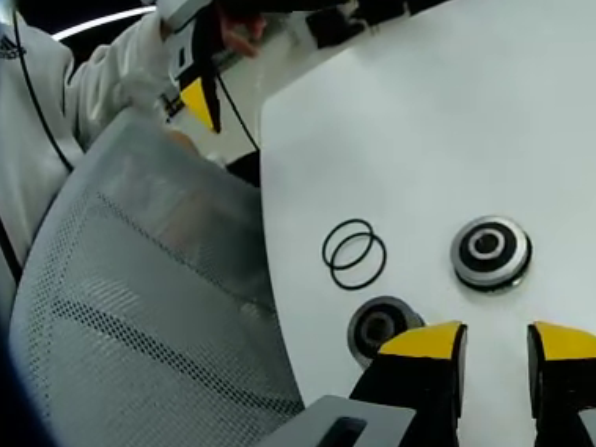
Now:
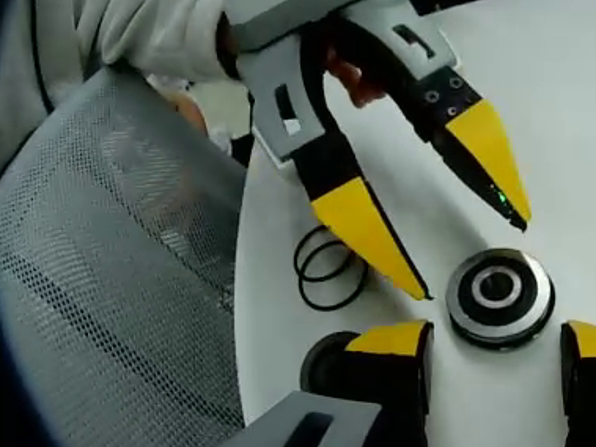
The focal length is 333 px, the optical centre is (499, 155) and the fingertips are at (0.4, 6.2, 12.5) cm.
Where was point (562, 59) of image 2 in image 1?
[527, 52]
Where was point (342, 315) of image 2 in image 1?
[370, 290]
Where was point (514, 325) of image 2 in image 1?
[501, 270]
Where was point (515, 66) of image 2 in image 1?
[485, 64]
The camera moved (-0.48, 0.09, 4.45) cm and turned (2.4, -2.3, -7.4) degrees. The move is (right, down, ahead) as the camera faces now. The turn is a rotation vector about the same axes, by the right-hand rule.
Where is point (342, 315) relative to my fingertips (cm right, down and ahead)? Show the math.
Match in image 1: (370, 290)
Lens distortion: too large to triangulate
Depth ≈ 13.6 cm
Right of the camera ≈ -7.7 cm
Down from the camera ≈ 7.8 cm
Offset = (right, down, depth) − fingertips = (-7.7, 7.8, 13.6) − (0.4, 6.2, 12.5) = (-8.1, 1.6, 1.1) cm
Between the fingers? no
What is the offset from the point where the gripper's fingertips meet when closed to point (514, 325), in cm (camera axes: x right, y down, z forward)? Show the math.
Match in image 1: (501, 270)
Lens distortion: too large to triangulate
Depth ≈ 11.0 cm
Right of the camera ≈ 0.5 cm
Down from the camera ≈ 6.2 cm
Offset = (right, down, depth) − fingertips = (0.5, 6.2, 11.0) − (0.4, 6.2, 12.5) = (0.1, 0.0, -1.5) cm
Between the fingers? yes
